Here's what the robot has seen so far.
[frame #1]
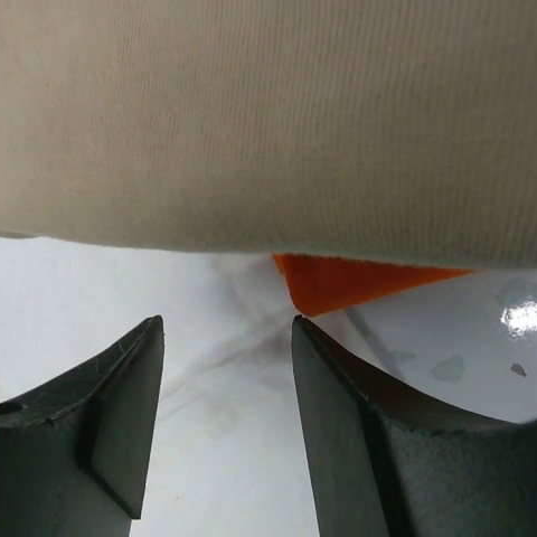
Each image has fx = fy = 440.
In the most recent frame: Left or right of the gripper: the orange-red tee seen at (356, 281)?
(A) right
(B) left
(A)
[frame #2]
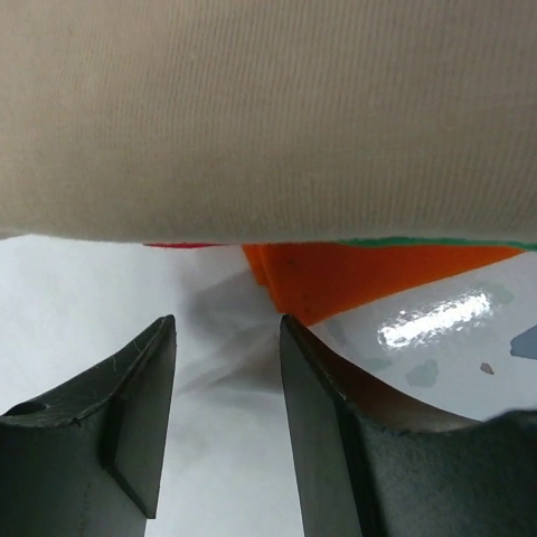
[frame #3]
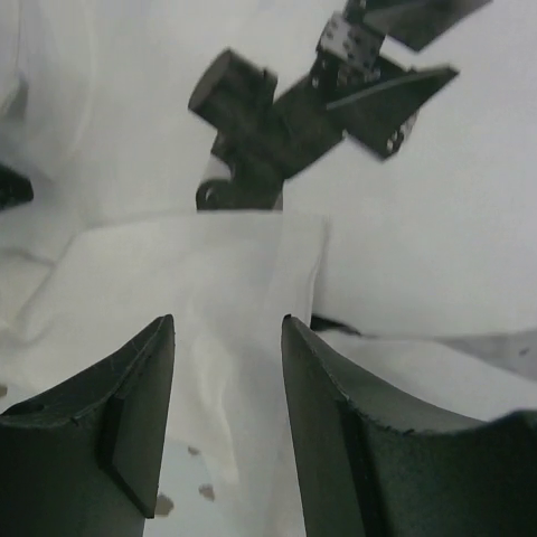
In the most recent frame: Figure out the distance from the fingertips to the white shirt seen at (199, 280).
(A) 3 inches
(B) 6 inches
(A)
